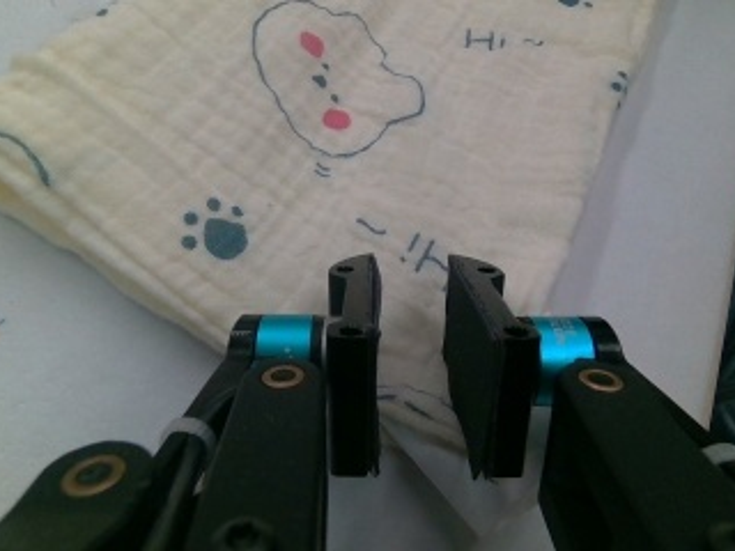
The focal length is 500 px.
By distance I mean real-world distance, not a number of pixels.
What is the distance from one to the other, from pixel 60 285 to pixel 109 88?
0.153ft

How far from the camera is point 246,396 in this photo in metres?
0.064

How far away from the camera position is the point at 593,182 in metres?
0.146

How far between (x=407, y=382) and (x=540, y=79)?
12.2 cm

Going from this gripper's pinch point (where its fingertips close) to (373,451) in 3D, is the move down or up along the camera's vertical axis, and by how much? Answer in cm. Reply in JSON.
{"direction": "down", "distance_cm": 2.0}

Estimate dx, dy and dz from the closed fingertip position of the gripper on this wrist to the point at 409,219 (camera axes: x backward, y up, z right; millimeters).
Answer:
(-18, 22, 2)

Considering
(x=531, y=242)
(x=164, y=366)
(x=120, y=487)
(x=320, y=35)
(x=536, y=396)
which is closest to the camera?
(x=120, y=487)

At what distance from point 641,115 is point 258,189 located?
4.98 inches

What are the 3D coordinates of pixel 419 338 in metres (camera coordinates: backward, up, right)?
(-0.100, -0.013, 0.010)

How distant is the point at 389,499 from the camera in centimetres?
9.8

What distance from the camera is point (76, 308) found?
0.111 metres

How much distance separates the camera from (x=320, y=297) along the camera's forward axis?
101mm

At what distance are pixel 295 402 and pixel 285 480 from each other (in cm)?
1.3

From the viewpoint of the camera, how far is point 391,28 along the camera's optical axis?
0.163 m

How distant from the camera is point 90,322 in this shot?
0.359 ft

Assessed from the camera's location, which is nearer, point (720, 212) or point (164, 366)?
point (164, 366)

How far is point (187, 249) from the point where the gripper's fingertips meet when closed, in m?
0.052

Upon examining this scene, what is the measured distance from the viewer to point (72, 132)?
0.113 meters

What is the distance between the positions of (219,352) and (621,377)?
0.078m

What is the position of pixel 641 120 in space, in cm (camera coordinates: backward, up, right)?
(-16.1, 5.0, 8.9)

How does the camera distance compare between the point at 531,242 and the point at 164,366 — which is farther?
the point at 531,242

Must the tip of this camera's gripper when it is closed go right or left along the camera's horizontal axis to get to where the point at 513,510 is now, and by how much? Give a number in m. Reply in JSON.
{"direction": "right", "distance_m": 0.017}

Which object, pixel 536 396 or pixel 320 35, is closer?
pixel 536 396

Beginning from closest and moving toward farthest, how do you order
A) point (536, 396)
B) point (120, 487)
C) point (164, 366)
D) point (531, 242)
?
point (120, 487), point (536, 396), point (164, 366), point (531, 242)

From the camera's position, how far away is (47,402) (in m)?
0.100

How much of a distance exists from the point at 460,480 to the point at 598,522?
4.2 cm

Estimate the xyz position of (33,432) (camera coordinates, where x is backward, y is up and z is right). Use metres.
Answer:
(-0.097, -0.031, -0.066)
